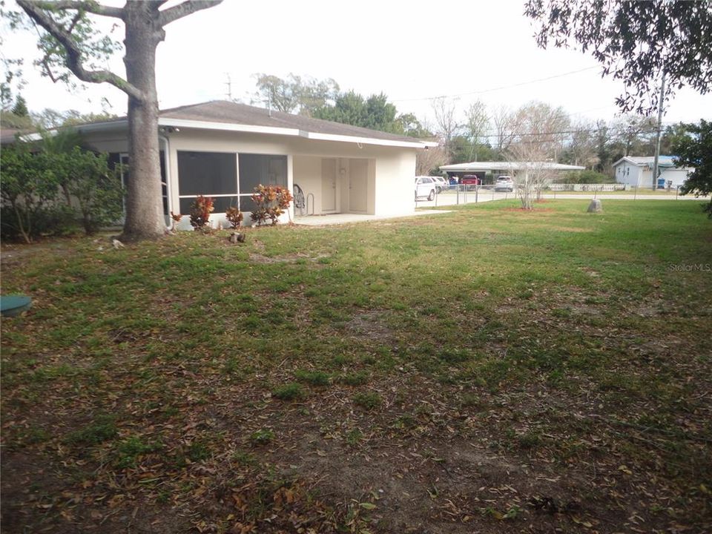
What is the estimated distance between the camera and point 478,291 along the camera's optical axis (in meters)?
7.41

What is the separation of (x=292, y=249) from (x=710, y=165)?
9.85 meters

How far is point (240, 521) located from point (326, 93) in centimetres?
5017

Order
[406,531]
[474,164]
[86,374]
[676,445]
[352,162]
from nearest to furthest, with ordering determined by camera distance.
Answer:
[406,531]
[676,445]
[86,374]
[352,162]
[474,164]

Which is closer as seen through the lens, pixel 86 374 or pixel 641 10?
pixel 86 374

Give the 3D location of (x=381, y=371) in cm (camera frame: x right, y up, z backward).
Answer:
(24, -97, -466)

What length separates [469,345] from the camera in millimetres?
5301

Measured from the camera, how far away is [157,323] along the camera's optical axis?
5.86 m

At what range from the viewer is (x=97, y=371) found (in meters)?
4.59

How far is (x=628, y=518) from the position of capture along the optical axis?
9.01ft

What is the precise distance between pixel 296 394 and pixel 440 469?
1.44 meters

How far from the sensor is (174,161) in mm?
13156

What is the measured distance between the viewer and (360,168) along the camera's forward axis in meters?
20.4

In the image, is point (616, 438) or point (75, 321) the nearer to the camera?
point (616, 438)

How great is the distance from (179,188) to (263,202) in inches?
96.9

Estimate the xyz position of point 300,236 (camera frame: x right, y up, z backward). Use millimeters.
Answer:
(-1378, 767, -12594)

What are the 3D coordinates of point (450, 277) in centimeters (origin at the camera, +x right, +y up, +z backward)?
(154, -18, -824)

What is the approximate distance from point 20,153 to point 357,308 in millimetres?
9608

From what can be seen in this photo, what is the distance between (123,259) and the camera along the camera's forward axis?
898 centimetres

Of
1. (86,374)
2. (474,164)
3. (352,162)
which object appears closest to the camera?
(86,374)

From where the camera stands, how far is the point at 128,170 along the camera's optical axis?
11.2 metres

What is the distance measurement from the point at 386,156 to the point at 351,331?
15.3m
